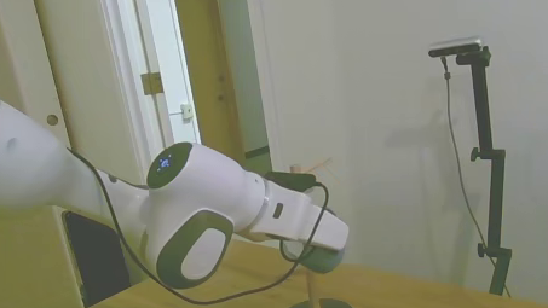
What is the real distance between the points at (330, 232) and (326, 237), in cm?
1.0
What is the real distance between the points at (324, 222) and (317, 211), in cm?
1.8
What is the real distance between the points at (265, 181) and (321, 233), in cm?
10.3
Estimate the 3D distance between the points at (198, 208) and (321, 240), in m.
0.167
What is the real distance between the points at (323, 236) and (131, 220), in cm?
25.7
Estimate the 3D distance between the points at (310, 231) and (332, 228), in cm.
3.4
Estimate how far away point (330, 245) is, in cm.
63.8
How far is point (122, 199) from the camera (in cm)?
62.4
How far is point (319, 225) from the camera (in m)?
0.626
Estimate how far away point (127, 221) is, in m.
0.630
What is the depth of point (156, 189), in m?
0.549
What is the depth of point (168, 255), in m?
0.555
